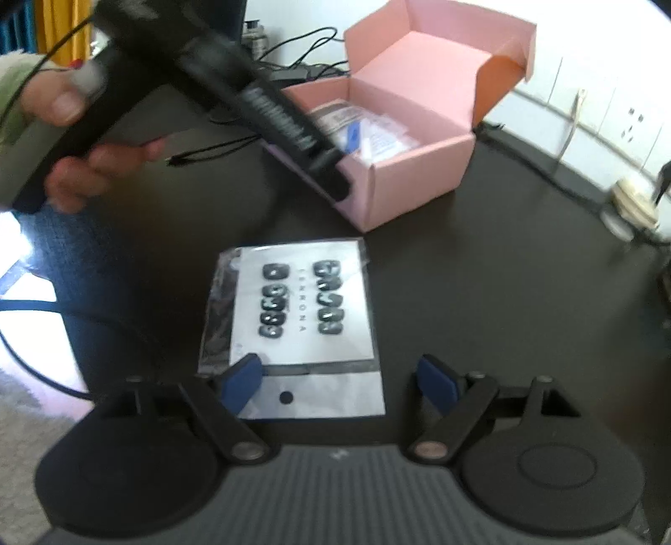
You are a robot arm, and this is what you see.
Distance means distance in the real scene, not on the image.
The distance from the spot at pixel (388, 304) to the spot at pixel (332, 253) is 5.4cm.
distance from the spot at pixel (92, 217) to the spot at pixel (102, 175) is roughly 19.8cm
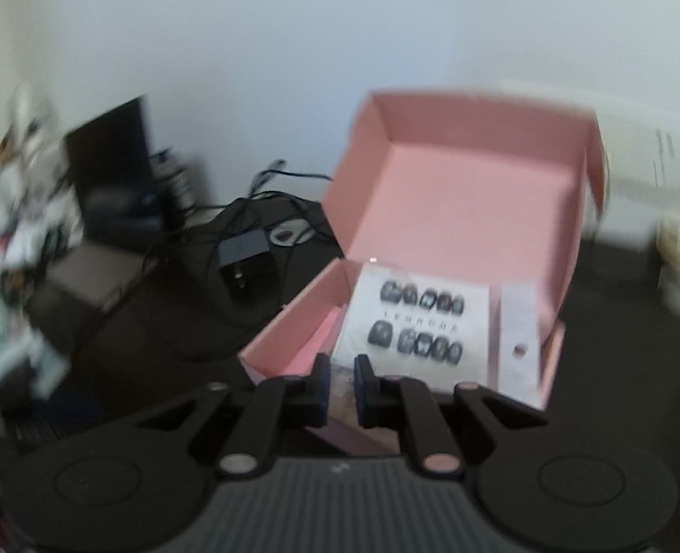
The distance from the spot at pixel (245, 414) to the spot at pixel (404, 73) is 39.1cm.
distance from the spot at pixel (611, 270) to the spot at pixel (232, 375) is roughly 39.1cm
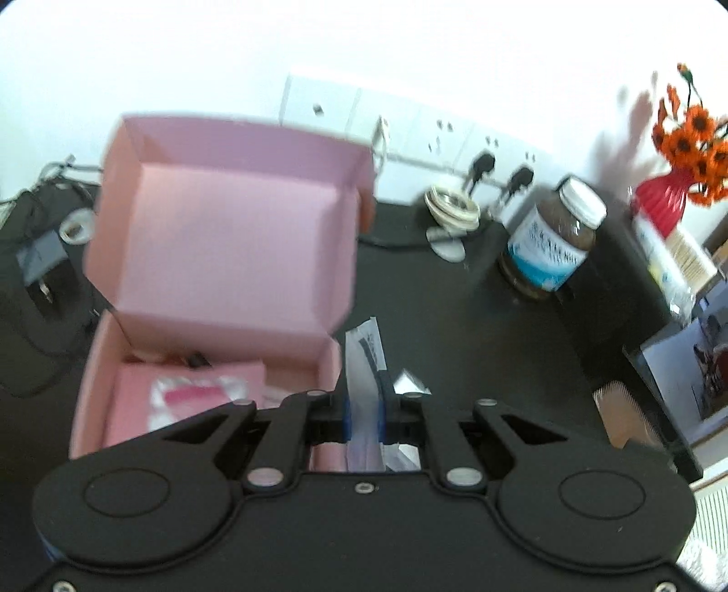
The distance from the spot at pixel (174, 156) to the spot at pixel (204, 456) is 21.6cm.
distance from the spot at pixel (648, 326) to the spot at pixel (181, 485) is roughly 49.7cm
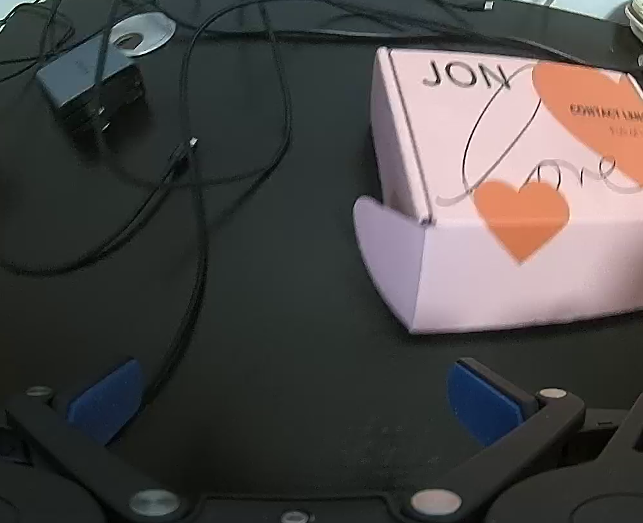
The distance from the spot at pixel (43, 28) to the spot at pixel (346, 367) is 38.4cm.
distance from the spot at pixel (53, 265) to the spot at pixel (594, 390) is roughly 29.6cm
